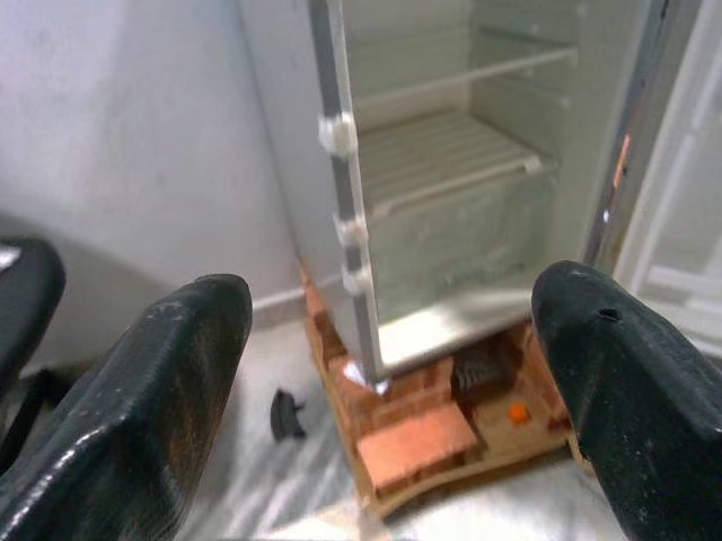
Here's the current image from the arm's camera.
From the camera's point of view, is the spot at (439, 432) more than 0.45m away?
yes
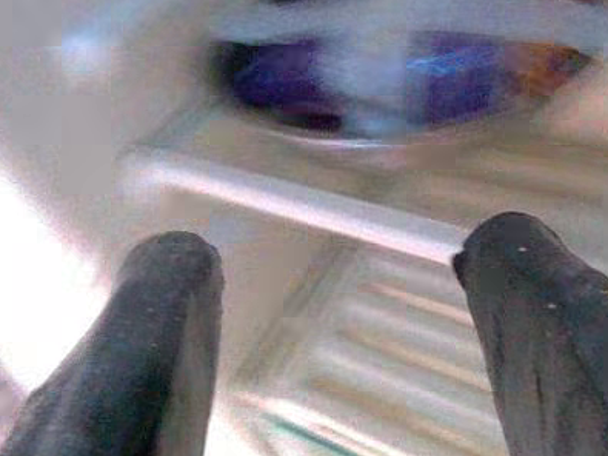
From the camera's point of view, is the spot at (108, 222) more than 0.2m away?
yes
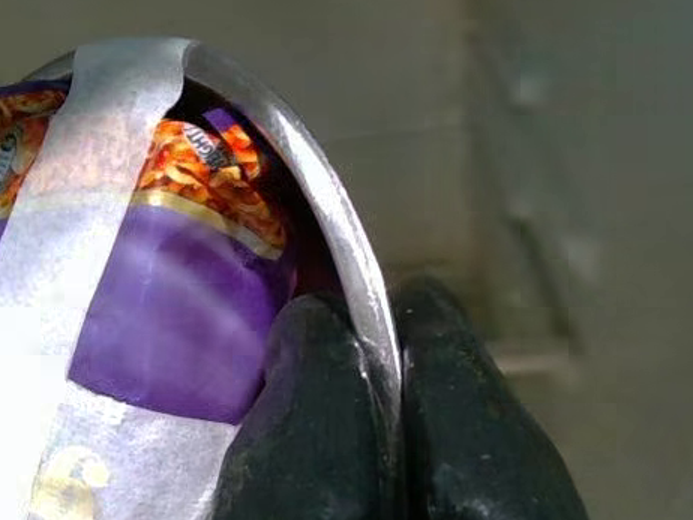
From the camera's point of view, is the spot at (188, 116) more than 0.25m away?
no
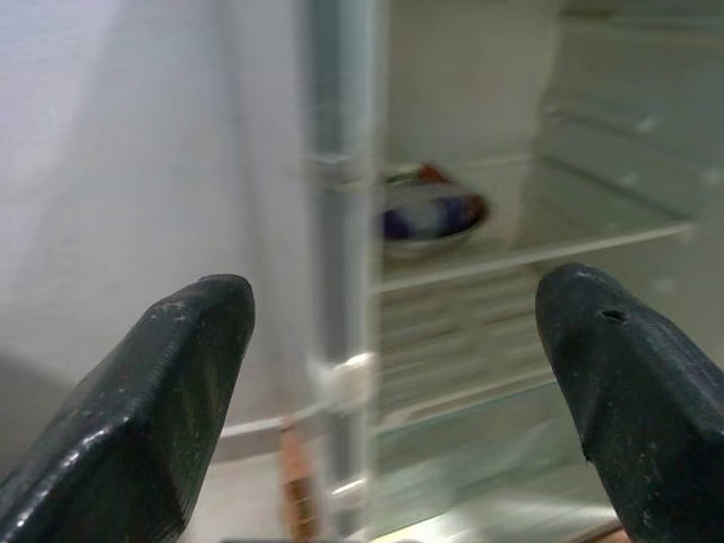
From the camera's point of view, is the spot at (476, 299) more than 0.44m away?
yes
